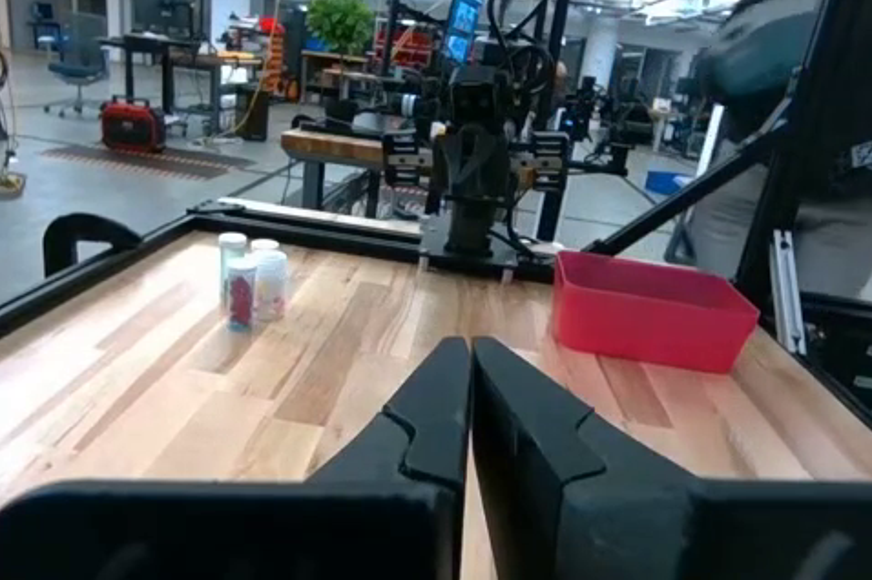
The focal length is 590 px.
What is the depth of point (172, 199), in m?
3.92
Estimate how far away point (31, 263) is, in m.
2.70
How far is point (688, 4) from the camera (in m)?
3.99
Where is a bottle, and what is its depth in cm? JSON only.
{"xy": [270, 259], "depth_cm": 56.3}
